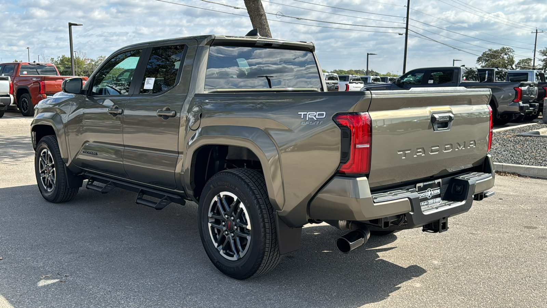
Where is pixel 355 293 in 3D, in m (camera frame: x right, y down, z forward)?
(0.62, 1.05, 3.69)

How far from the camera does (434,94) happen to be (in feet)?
11.7

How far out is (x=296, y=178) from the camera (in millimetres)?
3469

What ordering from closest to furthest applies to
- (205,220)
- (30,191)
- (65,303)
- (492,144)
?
1. (65,303)
2. (205,220)
3. (30,191)
4. (492,144)

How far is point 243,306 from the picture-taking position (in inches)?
136

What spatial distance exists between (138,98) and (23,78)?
16.8 m

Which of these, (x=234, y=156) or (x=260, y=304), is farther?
(x=234, y=156)

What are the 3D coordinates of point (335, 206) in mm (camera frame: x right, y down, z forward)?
(413, 349, 3281)

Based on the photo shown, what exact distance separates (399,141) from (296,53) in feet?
7.09

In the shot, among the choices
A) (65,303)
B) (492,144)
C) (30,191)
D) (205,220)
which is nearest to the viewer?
(65,303)

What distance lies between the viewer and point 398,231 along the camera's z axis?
5359 mm

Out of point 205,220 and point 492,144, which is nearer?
point 205,220

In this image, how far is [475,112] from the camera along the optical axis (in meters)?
3.97

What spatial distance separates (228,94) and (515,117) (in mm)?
15973

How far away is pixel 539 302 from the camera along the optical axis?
139 inches

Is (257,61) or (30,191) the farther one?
(30,191)

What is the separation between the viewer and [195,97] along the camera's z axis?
430cm

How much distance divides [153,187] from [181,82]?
1108 millimetres

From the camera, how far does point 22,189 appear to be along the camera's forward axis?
23.6ft

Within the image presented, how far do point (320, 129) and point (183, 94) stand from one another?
1.62 meters

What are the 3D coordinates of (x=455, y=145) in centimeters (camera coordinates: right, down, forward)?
(141, -6, 381)

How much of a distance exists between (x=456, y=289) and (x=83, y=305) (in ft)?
9.03

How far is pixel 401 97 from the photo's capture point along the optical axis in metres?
3.33
